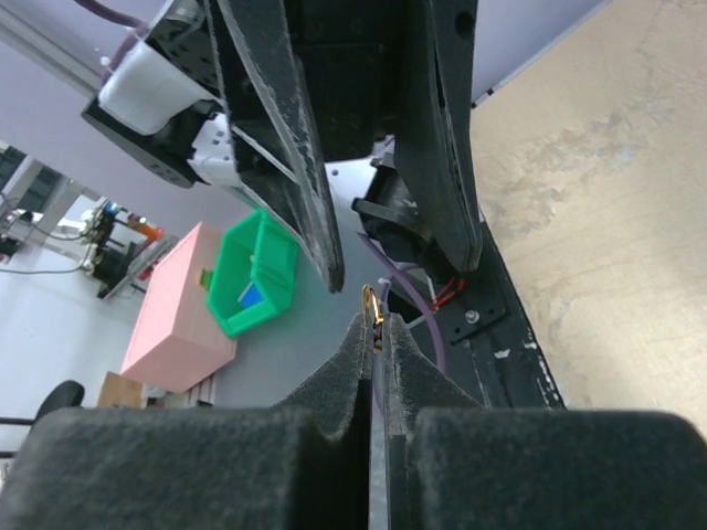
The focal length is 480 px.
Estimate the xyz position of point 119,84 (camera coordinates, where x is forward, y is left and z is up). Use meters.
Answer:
(0.414, 0.195, 0.151)

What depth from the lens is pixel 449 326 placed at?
1.624 ft

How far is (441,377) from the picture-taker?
0.303 feet

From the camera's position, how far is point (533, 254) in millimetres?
473

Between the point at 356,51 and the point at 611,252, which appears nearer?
the point at 356,51

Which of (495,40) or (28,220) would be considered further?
(28,220)

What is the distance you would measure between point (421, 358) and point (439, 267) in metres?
0.40

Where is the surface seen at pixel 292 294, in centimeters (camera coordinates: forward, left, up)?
(74.8, 9.3, -4.5)

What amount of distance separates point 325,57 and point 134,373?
0.74 meters

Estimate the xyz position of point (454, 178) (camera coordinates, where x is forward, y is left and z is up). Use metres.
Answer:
(0.156, -0.033, 0.028)

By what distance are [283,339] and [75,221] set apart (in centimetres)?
116.9

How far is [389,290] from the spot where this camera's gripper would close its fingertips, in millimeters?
425

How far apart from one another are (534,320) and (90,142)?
0.70 meters

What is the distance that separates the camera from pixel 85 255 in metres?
1.64

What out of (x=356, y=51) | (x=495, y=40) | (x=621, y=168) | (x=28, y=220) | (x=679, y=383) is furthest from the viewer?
(x=28, y=220)

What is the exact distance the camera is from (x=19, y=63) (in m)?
0.67

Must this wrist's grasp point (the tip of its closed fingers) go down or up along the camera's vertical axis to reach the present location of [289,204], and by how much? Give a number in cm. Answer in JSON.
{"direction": "up", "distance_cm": 4.0}

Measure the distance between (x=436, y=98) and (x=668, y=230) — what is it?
0.33 m

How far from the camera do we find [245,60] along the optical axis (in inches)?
5.78

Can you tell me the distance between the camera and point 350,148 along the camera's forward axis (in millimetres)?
207

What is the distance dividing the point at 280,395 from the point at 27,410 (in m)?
2.31

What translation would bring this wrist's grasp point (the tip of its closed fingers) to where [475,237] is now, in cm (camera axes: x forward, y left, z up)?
(0.4, -3.2, 2.6)

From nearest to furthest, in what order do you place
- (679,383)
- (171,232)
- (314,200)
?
(314,200) < (679,383) < (171,232)

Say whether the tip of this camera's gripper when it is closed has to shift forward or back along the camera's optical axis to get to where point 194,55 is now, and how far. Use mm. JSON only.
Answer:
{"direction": "forward", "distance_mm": 152}

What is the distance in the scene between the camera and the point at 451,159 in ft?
0.51

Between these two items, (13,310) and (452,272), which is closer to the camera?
(452,272)

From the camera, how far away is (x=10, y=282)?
2.53 meters
